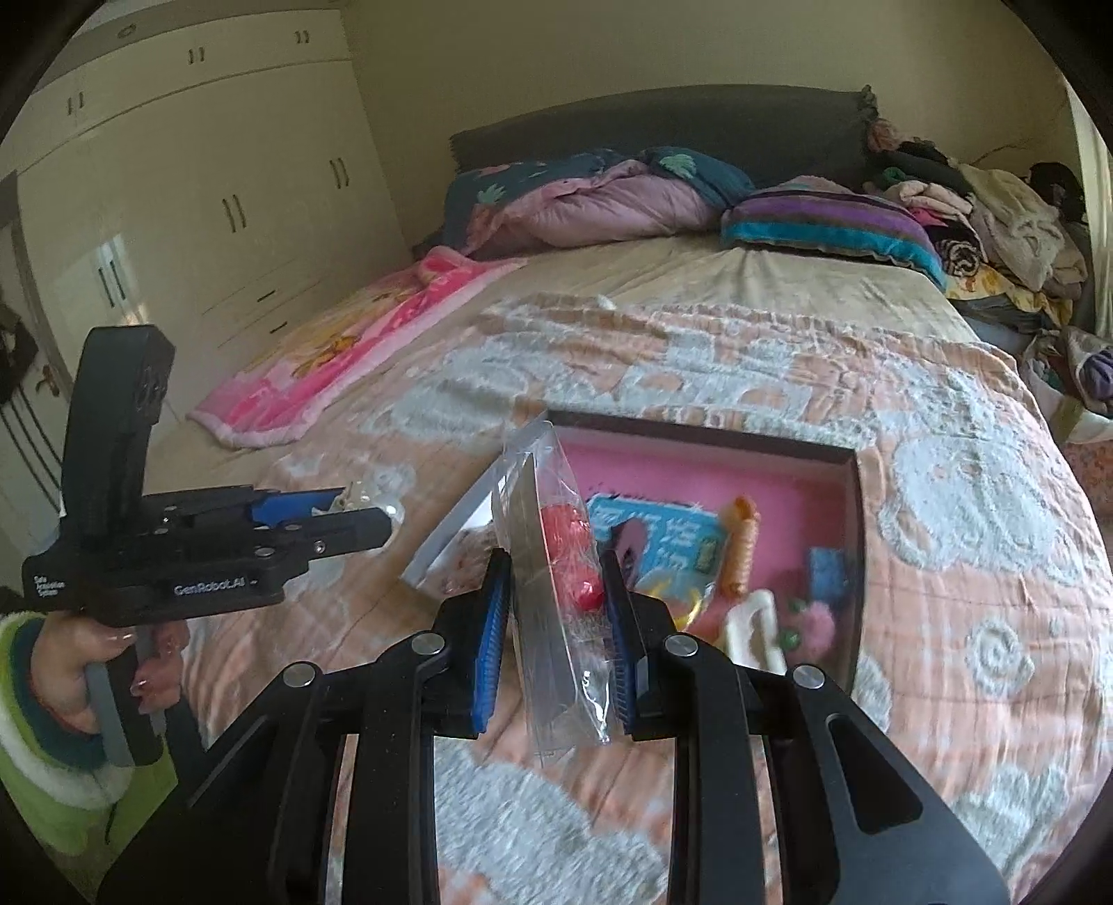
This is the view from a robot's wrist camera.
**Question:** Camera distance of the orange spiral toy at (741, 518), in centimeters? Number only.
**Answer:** 29.1

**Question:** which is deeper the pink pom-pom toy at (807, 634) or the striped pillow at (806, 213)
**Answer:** striped pillow

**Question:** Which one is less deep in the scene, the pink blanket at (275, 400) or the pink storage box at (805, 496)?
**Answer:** pink storage box

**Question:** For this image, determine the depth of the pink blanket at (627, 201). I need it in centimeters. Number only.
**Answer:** 109.2

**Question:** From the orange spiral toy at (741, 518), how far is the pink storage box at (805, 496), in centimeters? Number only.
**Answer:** 7.6

